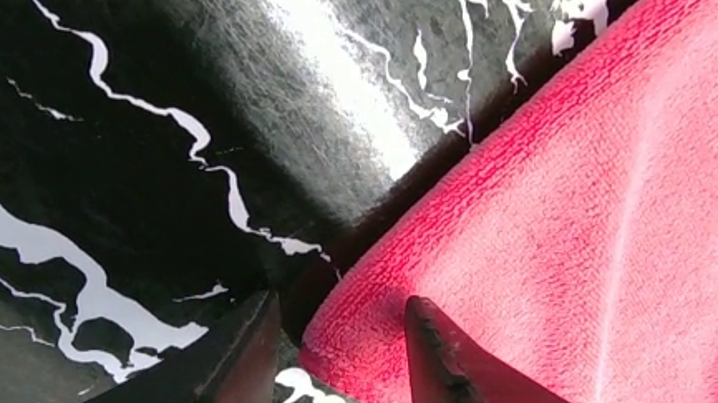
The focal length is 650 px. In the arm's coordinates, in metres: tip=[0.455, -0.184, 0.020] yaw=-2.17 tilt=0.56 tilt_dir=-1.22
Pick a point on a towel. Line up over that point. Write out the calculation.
Towel: at (654, 242)
Where the gripper would land: (336, 310)
Gap right in the picture ≈ 0.093 m
Gap up in the picture ≈ 0.003 m
Picture right, in the arm's axes = (cos(yaw), sin(yaw)) = (cos(-2.17), sin(-2.17)) = (-0.564, -0.826)
Picture up, in the arm's axes = (-sin(yaw), cos(yaw)) = (0.826, -0.564)
Move = gap right · picture right + gap up · picture up = 0.093 · (-0.564, -0.826) + 0.003 · (0.826, -0.564) = (-0.050, -0.079) m
New position = tip + move = (0.455, -0.184) + (-0.050, -0.079) = (0.405, -0.263) m
Distance to move = √((-0.050)² + (-0.079)²) = 0.093 m
Already lined up (within 0.02 m)? 0.093 ≥ 0.02, so no
